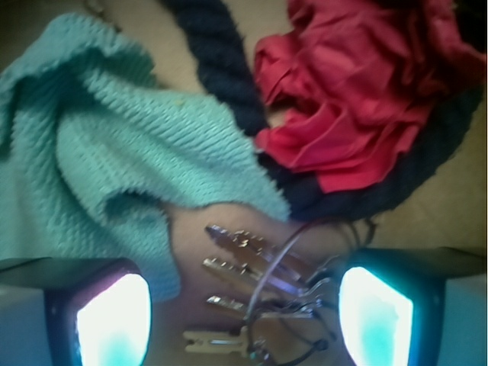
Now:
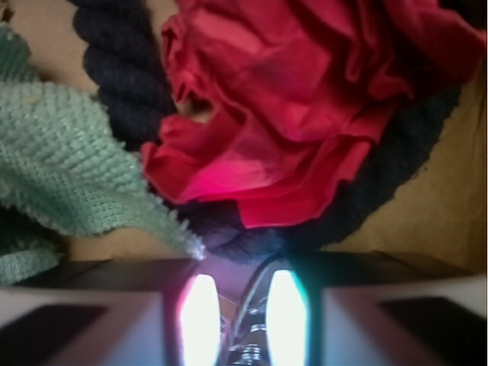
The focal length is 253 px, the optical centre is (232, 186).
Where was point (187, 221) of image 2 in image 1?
[282, 189]
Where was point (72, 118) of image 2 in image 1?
[208, 114]
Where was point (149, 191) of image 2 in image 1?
[258, 165]
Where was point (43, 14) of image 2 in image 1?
[153, 37]
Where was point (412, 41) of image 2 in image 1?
[445, 61]
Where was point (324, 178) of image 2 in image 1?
[386, 152]
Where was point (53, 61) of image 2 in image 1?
[164, 74]
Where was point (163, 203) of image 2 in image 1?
[267, 174]
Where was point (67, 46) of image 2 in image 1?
[175, 63]
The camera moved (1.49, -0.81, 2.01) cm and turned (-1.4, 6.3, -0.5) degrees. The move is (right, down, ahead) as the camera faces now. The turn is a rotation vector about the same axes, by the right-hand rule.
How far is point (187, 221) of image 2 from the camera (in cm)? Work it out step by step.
In image 1: (282, 189)
Lens distortion: small
With the camera's turn undone = (282, 189) rotated by (1.4, -6.3, 0.5) degrees = (254, 183)
Parallax in x = 254 − 187 = 67 px
Pixels from centre = 254 − 232 = 22 px
Depth = (focal length × move right − pixels from centre × move ahead) ÷ parallax = (253 × 1.49 − 22 × 2.01) ÷ 67 = (376.97 − 44.22) ÷ 67 = 332.75 ÷ 67 = 5.0 cm
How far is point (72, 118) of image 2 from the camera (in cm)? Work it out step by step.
In image 1: (208, 114)
Lens distortion: too large to triangulate
Depth ≈ 4.2 cm
